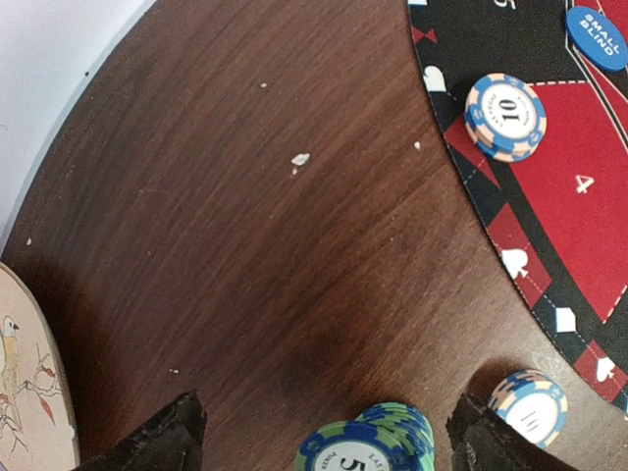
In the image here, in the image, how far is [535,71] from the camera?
134 mm

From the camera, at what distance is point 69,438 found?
0.455ft

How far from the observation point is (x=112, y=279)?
16.5 centimetres

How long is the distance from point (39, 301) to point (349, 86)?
0.250 metres

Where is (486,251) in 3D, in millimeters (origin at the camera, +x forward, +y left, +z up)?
(138, -74, -3)

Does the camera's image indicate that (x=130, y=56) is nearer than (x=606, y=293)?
No

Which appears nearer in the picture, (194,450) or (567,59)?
(194,450)

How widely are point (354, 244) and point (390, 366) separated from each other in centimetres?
5.8

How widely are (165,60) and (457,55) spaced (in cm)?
17.1

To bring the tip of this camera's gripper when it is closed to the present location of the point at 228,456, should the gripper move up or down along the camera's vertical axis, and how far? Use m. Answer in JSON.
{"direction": "down", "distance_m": 0.062}

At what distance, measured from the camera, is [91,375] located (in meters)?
0.166

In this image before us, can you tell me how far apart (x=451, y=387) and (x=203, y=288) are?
0.422 feet

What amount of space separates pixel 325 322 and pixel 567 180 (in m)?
0.138

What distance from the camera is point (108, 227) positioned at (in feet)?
0.550

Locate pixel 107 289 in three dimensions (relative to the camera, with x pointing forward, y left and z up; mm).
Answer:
(166, 127, -26)

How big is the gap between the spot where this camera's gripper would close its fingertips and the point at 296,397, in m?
0.059

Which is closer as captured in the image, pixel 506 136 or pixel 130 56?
pixel 506 136

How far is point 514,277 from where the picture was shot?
133 mm

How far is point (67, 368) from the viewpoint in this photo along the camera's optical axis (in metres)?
0.170

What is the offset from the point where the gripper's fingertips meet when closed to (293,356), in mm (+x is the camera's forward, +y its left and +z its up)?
(55, 15, 1)

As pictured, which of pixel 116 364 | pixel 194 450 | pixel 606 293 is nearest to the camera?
pixel 194 450

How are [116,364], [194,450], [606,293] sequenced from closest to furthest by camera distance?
[194,450], [606,293], [116,364]

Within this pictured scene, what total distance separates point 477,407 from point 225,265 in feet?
0.406

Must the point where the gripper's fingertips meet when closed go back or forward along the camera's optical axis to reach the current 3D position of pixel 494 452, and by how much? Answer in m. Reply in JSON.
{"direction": "back", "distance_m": 0.031}

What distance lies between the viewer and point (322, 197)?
0.150 m

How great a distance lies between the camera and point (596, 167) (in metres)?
0.128

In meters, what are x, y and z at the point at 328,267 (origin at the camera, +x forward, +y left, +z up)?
(0.148, -0.002, -0.010)
